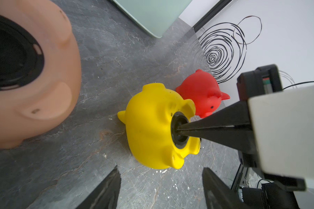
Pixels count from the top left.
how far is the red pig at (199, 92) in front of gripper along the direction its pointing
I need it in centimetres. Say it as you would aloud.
twenty-one centimetres
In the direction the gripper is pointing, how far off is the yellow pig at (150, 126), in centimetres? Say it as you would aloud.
five centimetres
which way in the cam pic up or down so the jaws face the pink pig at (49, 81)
up
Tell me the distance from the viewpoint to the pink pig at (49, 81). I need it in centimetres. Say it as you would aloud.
eight centimetres
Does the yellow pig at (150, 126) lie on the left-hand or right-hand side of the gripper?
left
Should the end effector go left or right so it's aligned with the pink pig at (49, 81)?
left
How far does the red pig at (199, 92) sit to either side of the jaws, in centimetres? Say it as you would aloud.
right: nine centimetres
